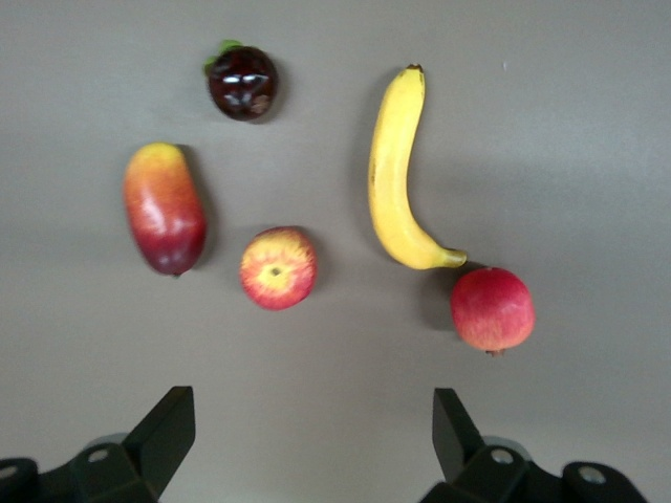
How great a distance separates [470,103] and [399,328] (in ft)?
0.770

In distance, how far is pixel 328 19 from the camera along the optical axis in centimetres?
36.1

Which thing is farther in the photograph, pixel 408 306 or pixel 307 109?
pixel 408 306

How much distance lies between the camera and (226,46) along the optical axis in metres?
0.343

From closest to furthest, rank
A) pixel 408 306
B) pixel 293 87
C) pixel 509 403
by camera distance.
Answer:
pixel 293 87, pixel 408 306, pixel 509 403

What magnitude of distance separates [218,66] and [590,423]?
21.09 inches

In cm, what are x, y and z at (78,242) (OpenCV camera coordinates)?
(-26.9, -1.4, 41.6)

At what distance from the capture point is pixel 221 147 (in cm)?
39.0

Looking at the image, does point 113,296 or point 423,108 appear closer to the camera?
point 423,108

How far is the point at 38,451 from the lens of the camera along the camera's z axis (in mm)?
481

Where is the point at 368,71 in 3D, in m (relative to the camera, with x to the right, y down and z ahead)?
(0.027, -0.169, 0.371)

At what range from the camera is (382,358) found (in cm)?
44.5

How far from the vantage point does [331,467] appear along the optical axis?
19.01 inches

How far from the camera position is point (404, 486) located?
488 mm

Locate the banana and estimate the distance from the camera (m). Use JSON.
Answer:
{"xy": [394, 178], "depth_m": 0.358}

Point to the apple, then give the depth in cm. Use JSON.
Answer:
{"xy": [278, 268], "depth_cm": 35.4}

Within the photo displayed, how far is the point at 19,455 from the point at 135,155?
40.6cm

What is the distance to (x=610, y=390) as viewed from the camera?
1.476ft

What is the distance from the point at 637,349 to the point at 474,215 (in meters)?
0.239
